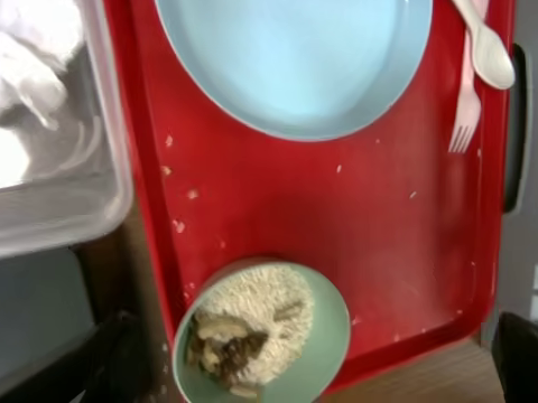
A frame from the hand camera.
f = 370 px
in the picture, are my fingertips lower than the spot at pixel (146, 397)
no

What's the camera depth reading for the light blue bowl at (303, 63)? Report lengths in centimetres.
25.4 cm

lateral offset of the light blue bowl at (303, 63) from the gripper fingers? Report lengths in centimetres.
left 1.2 cm

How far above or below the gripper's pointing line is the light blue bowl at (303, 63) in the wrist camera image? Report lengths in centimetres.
up 4.8 cm

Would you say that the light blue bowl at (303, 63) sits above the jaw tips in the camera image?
yes

